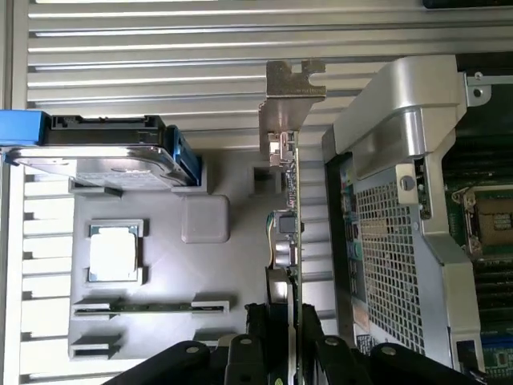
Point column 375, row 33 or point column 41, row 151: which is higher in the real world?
It's point column 41, row 151.
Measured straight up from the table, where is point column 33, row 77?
Its height is 0.0 centimeters.
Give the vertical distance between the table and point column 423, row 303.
It's 14.9 centimeters up.
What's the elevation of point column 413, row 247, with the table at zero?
Its height is 14.6 centimeters.
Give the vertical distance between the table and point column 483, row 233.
It's 2.1 centimeters up.
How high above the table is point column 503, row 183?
It's 2.0 centimeters up.
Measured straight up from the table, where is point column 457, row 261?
Its height is 17.0 centimeters.
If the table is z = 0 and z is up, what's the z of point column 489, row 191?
Its height is 2.0 centimeters.
